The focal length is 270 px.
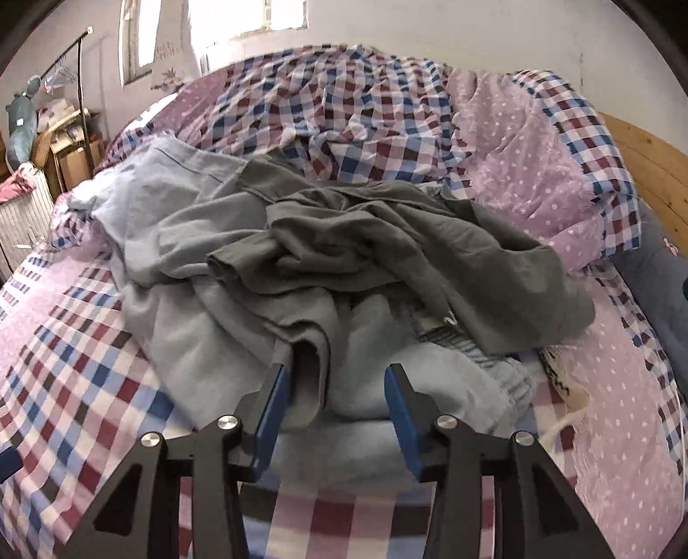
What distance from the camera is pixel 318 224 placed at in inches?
8.00

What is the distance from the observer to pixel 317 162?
16.66 inches

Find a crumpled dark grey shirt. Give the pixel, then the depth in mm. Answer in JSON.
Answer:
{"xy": [386, 241], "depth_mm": 214}

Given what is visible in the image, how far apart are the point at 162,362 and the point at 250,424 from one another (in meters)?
0.158

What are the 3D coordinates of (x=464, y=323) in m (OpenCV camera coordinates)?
(0.100, 0.035, 0.205)

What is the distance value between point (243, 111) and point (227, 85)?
177 mm

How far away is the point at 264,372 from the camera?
18.8 centimetres

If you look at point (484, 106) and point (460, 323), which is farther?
point (484, 106)

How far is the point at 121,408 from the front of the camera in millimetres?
155

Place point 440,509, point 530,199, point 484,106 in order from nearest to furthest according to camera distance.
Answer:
1. point 440,509
2. point 530,199
3. point 484,106

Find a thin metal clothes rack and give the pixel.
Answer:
(79, 87)

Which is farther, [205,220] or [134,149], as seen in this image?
[134,149]

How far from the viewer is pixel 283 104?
0.469 m

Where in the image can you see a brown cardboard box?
(76, 165)

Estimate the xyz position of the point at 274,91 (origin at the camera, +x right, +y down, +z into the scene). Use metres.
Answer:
(-0.141, -0.402, 0.457)

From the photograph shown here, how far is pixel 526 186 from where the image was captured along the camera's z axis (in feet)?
1.217

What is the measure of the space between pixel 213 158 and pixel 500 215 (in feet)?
1.633

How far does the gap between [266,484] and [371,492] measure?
6.8 centimetres

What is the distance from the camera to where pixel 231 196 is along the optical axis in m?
0.327

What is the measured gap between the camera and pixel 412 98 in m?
0.502
